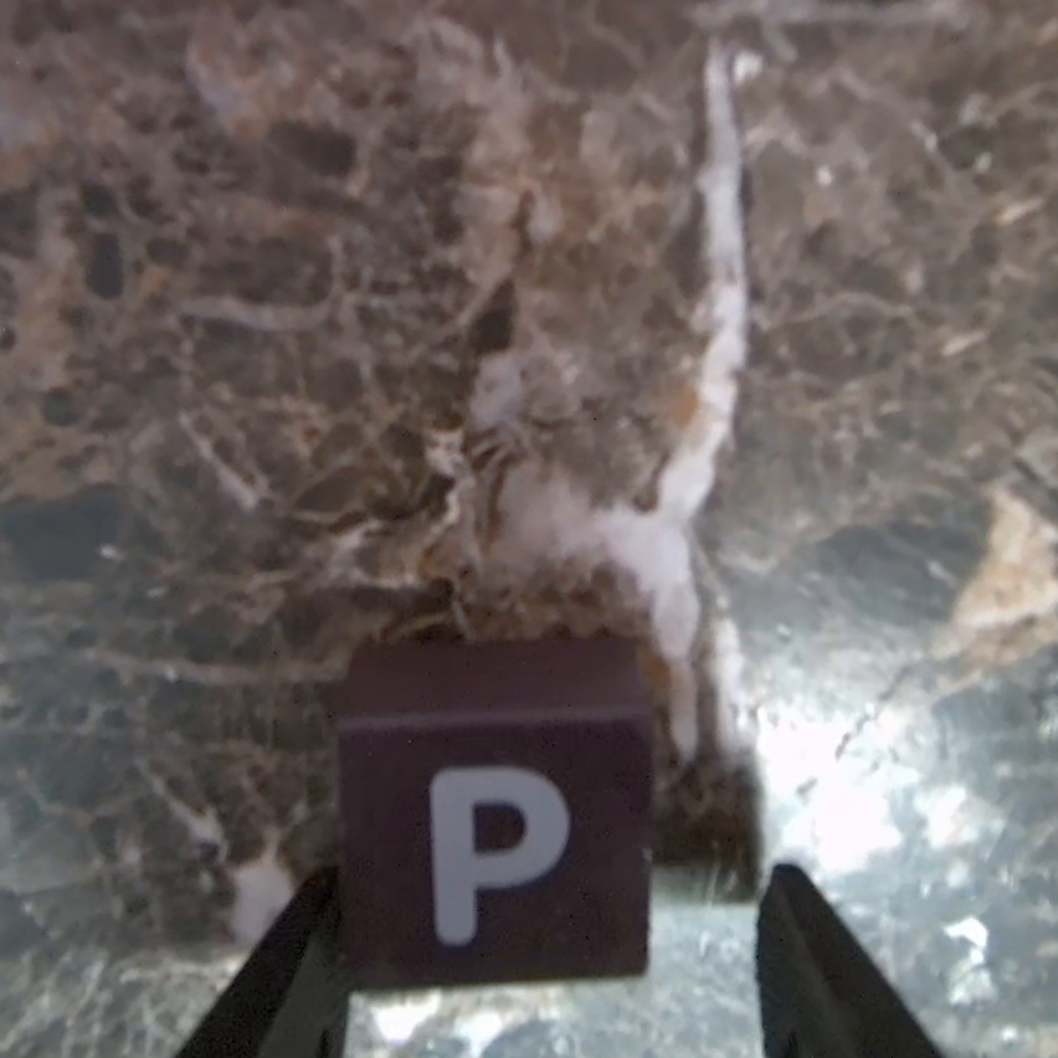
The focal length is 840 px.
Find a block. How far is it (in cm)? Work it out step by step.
Location: (493, 736)
Endpoints: (340, 817), (651, 809)
Span in pixels = sqrt((651 - 340)**2 + (817 - 809)**2) = 311 px
Physical span ~ 2.9 cm
Depth = focal length * physical span / span in pixels = 840 * 2.9 / 311 = 7.8 cm
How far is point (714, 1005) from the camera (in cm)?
10.3
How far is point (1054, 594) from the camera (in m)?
0.093
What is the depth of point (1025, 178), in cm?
8.2
